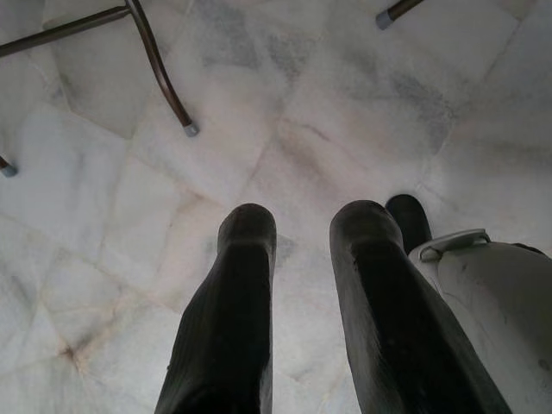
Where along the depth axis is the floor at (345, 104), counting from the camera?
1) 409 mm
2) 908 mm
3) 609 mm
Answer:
3) 609 mm
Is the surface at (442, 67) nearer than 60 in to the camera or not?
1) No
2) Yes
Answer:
2) Yes
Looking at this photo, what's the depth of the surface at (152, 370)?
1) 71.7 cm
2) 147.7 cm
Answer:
1) 71.7 cm
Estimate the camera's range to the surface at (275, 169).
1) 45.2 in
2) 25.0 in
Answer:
2) 25.0 in
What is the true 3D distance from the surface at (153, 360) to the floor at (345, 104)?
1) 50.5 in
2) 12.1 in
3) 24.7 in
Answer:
3) 24.7 in
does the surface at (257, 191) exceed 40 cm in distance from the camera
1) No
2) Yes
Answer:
2) Yes
